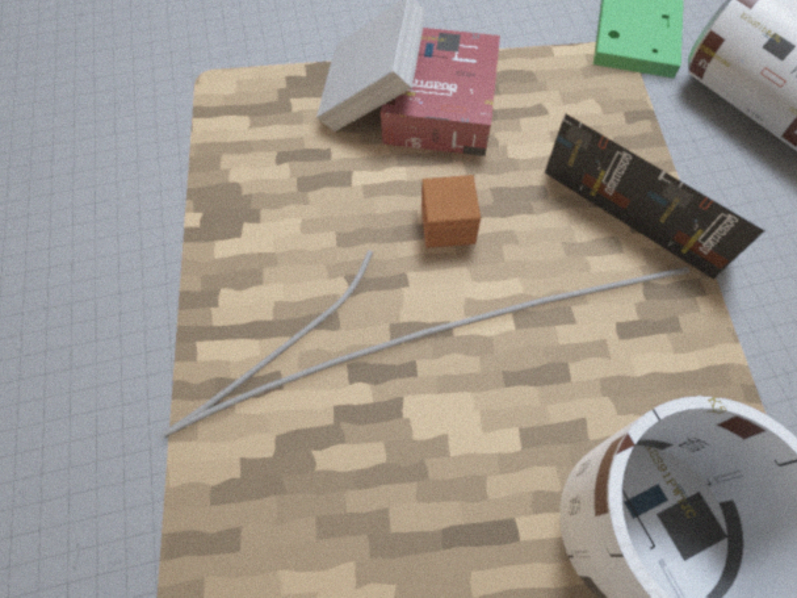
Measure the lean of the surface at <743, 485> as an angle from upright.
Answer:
About 1 degree.
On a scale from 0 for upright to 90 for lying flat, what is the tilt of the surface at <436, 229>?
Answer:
About 0 degrees.
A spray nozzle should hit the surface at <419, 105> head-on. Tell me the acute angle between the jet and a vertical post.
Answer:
About 0 degrees.
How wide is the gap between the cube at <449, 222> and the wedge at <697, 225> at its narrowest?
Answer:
About 5.5 cm.
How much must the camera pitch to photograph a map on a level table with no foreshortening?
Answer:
About 24 degrees.
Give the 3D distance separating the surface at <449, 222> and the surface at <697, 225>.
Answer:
About 13.8 cm.
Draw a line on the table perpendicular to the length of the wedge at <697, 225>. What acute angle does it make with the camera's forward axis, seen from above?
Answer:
About 40 degrees.
